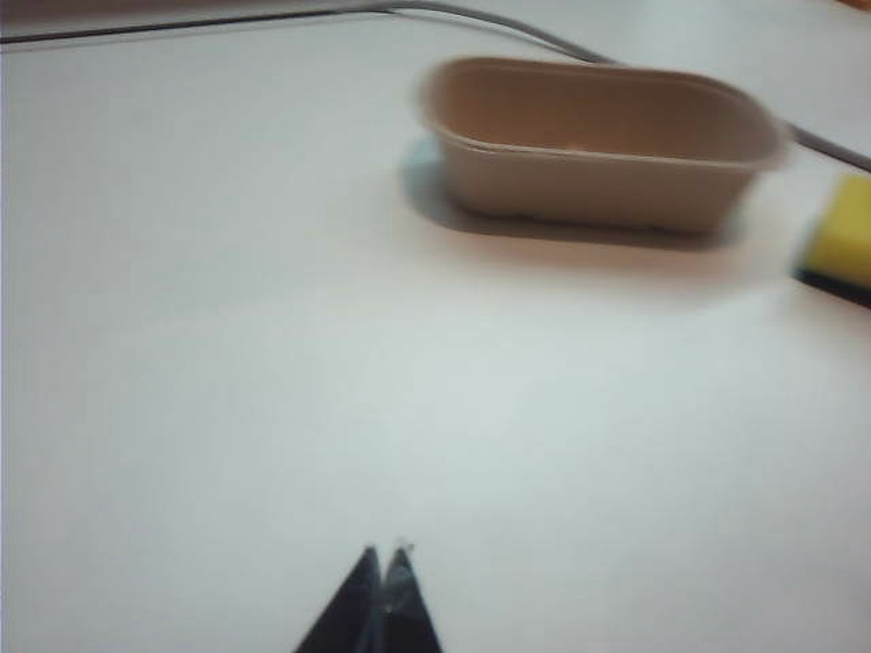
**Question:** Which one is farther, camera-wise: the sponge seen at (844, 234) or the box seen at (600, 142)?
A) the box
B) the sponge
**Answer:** A)

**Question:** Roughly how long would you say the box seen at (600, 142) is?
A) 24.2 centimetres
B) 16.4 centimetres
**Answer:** B)

